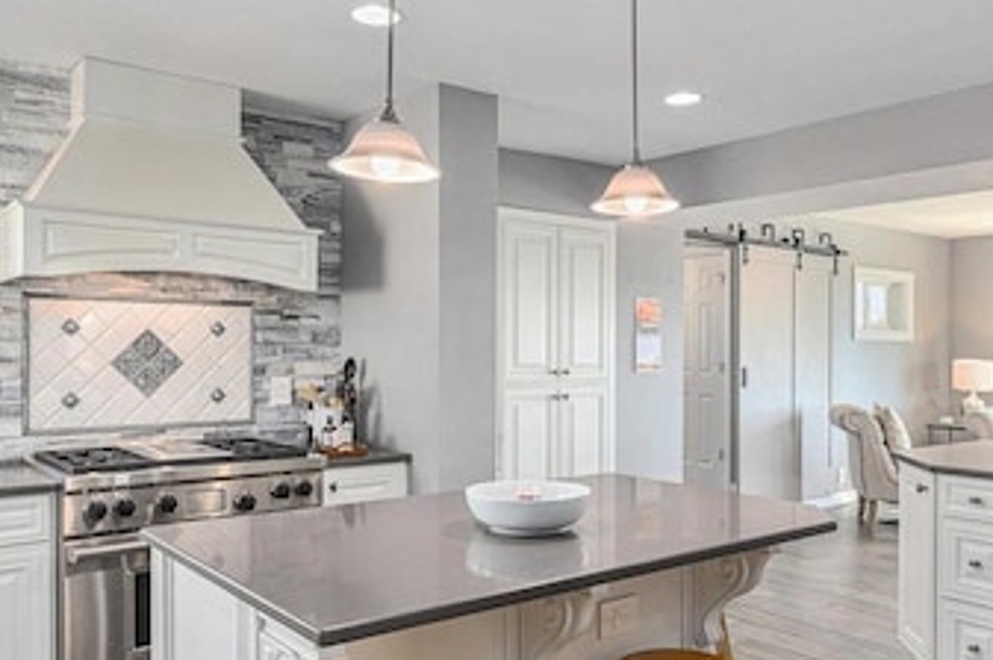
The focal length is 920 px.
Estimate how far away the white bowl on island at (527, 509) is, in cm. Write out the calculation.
Endpoints: (467, 509), (587, 509)
Physical size ≈ 26.8 cm
Size in pixels = 587 − 467 = 120 px
Distance from the camera = focal length × physical size / size in pixels = 920 × 26.8 / 120 = 205.5 cm
